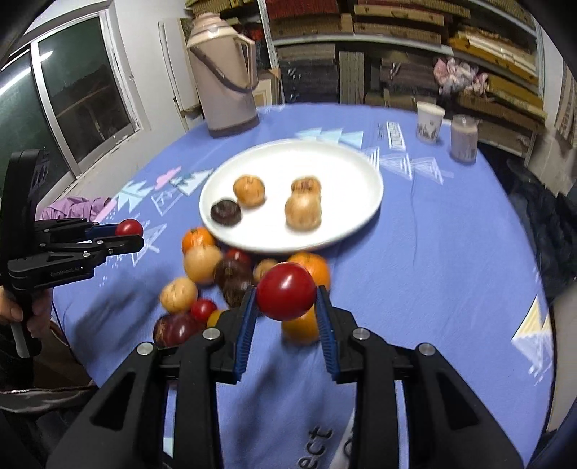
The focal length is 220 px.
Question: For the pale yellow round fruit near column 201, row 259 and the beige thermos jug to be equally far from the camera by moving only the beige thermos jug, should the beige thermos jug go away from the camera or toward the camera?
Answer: toward the camera

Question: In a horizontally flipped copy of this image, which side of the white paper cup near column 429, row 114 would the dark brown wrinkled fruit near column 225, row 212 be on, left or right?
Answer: right

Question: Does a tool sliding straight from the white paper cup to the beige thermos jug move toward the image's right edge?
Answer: no

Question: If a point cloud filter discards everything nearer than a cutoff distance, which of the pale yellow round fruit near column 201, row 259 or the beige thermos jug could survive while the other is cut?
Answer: the beige thermos jug

